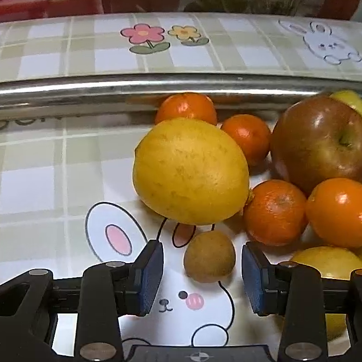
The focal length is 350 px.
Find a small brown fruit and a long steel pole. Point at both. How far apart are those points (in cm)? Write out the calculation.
Small brown fruit: pixel (210, 255), depth ≈ 16.1 cm
Long steel pole: pixel (114, 91), depth ≈ 22.2 cm
Difference across the image ≈ 11.0 cm
Depth difference = 22.2 - 16.1 = 6.1 cm
Total distance = sqrt(difference across the image^2 + depth difference^2) = sqrt(11.0^2 + 6.1^2) = 12.6 cm
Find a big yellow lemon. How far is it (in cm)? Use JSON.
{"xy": [191, 170], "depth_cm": 16.6}
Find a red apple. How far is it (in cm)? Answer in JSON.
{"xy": [324, 145], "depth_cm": 18.0}
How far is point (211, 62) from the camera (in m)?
0.299
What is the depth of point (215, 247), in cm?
16.2
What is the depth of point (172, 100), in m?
0.211
